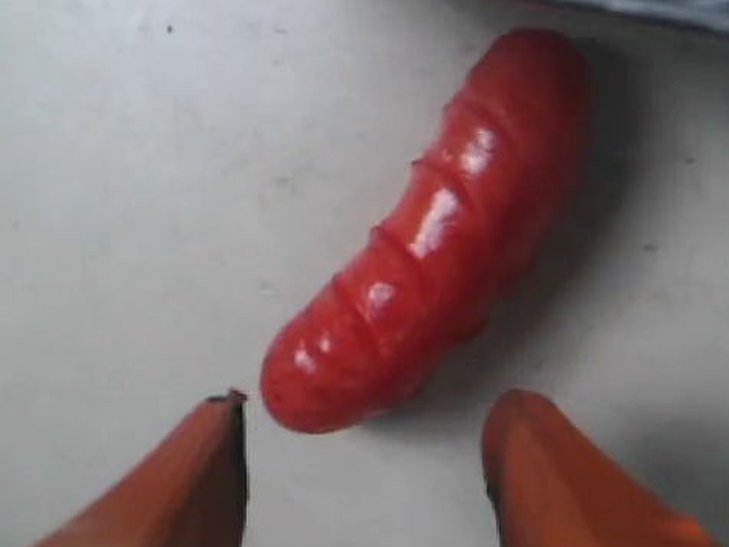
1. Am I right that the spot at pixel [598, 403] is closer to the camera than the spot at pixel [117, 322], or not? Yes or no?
Yes
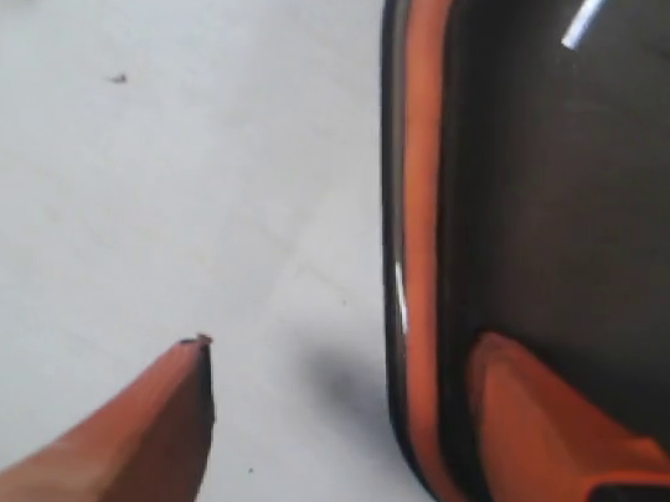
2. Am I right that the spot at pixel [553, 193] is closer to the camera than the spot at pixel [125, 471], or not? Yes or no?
No
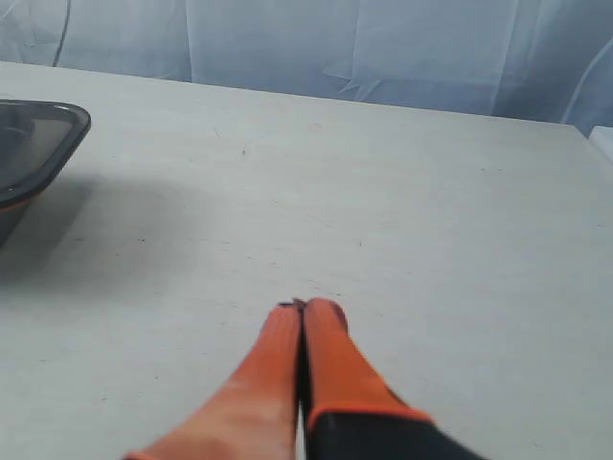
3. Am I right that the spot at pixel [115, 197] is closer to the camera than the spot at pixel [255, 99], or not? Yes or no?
Yes
